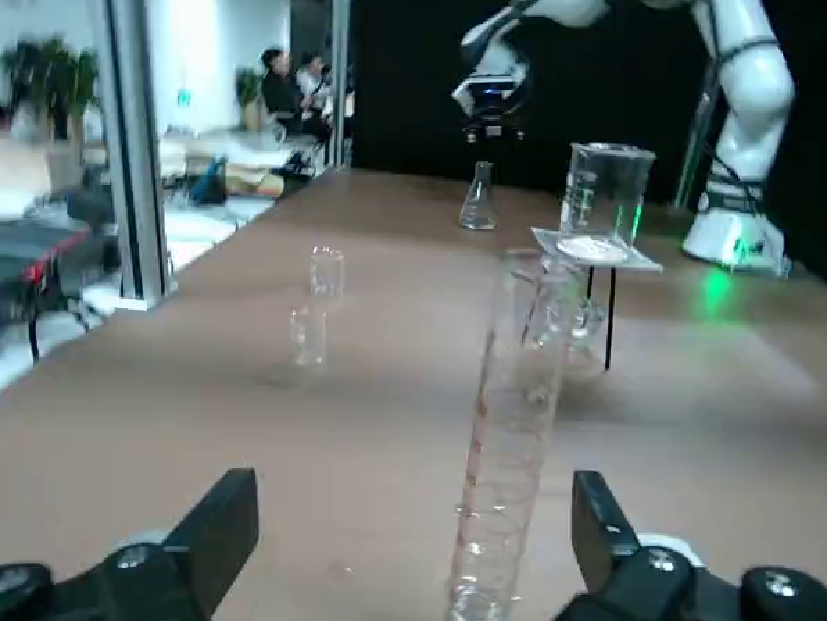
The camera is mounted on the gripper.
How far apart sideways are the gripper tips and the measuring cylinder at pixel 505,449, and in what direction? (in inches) right: 1.2
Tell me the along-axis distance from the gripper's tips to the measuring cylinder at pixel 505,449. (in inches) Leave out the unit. 2.1
